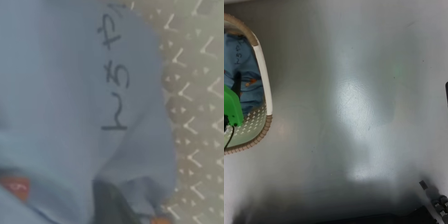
How far are the garment at (17,72) and the spot at (115,149) from each other?
[A] 2 cm [B] 6 cm [C] 3 cm
Answer: C
How far are the spot at (43,148) and the spot at (39,60) from each other?
[A] 2 cm [B] 4 cm
Answer: A
How far are the spot at (37,3) and the spot at (35,75) from each other? No need to be exact.
Answer: 2 cm
How far are the spot at (208,196) and the spot at (131,167) from each other?
[A] 11 cm [B] 22 cm
Answer: A
Report the depth value at the garment at (17,72).
[A] 4 cm [B] 8 cm
Answer: B
Determine whether the spot at (208,196) or the spot at (39,60) is closer to the camera.
[A] the spot at (39,60) [B] the spot at (208,196)
Answer: A
distance camera the spot at (35,75)
[A] 3 cm [B] 2 cm [C] 8 cm [D] 5 cm
Answer: C
At what distance from the camera does the spot at (131,167) appear?
[A] 10 cm [B] 15 cm
Answer: A
